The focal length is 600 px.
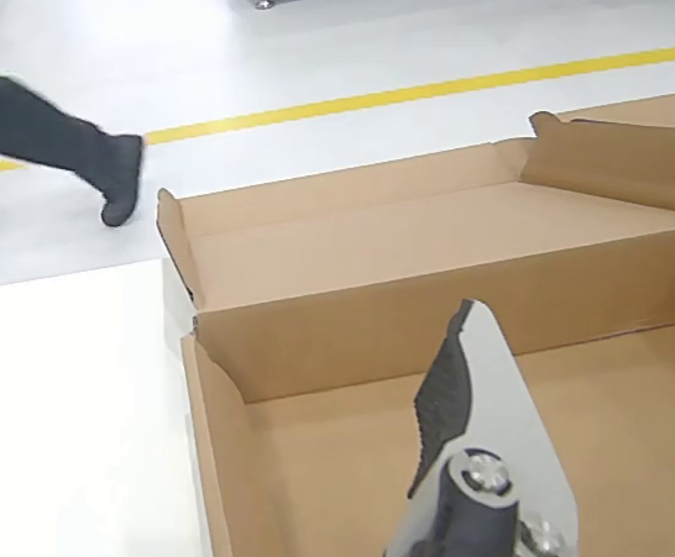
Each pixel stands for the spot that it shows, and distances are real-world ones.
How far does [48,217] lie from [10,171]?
378 mm

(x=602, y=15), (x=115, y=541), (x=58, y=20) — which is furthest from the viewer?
(x=58, y=20)

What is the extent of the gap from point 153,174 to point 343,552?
173.1 cm

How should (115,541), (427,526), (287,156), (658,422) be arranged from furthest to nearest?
(287,156)
(658,422)
(115,541)
(427,526)

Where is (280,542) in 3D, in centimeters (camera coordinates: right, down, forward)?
(-2.7, 12.9, 29.3)

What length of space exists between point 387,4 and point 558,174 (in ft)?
8.462

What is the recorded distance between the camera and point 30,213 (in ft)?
5.470

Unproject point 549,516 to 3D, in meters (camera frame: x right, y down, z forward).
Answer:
(0.030, 0.034, 0.096)

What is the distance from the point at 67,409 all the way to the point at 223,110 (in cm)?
195.0

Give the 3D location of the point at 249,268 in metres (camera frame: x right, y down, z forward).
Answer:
(-0.060, -0.007, 0.416)

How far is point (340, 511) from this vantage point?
0.316 m

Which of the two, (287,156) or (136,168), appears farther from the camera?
(287,156)

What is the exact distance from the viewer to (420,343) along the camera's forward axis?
0.383m

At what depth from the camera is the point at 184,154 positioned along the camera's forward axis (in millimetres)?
1935

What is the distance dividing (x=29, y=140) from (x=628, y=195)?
1.243 m

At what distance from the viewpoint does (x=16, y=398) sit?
36.7 centimetres

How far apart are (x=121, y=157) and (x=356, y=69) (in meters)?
1.168

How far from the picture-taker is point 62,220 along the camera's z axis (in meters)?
1.642

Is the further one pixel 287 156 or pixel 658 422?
pixel 287 156

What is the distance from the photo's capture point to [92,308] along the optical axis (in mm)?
441

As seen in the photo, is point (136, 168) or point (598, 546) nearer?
point (598, 546)

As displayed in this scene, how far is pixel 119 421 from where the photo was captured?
0.365 metres

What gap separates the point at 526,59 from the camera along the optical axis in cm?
239.6
